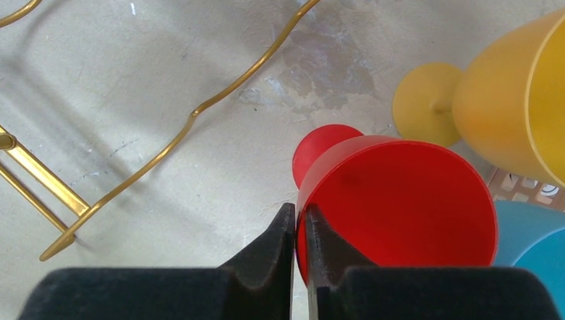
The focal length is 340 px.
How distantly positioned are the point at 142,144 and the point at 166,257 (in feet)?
0.34

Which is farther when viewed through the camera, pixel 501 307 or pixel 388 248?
pixel 388 248

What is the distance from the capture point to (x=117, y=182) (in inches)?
11.74

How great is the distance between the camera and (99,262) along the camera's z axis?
1.009 ft

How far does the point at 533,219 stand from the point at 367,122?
0.16 m

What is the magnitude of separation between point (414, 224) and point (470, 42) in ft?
0.68

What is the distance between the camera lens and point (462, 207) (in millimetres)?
136

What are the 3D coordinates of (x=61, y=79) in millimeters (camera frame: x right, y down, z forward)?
(-180, -65, 288)

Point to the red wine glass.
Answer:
(400, 203)

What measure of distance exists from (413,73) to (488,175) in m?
0.12

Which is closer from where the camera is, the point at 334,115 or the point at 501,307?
the point at 501,307

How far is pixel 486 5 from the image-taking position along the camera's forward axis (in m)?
0.28

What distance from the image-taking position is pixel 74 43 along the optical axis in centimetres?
28.4

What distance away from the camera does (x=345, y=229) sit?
0.554ft

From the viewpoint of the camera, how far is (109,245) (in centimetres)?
30.5

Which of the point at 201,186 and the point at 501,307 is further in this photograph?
the point at 201,186

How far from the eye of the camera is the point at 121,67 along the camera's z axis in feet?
0.94

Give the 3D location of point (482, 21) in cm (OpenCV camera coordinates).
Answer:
(17.1, -11.8, 28.0)
